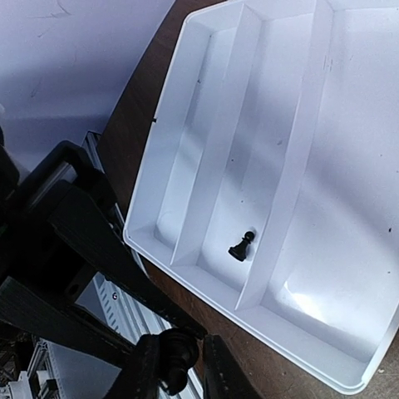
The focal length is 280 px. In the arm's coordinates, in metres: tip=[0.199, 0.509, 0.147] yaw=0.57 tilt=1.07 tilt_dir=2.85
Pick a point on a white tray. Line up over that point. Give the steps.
White tray: at (360, 158)
Where the gripper would land: (319, 310)
Error right in the image ≈ 0.045 m
Error up in the image ≈ 0.097 m
Image right, in the arm's axes = (cos(yaw), sin(yaw)) = (cos(0.57), sin(0.57)) = (0.842, 0.540)
Image up, in the arm's axes = (-sin(yaw), cos(yaw)) = (-0.540, 0.842)
Move = error right · image right + error up · image up = 0.045 · (0.842, 0.540) + 0.097 · (-0.540, 0.842) = (-0.014, 0.106) m
Goal = tip + move = (0.199, 0.509) + (-0.014, 0.106) = (0.185, 0.615) m
Distance to move = √((-0.014)² + 0.106²) = 0.107 m
Lined up before moving (within 0.02 m)? 0.107 ≥ 0.02, so no
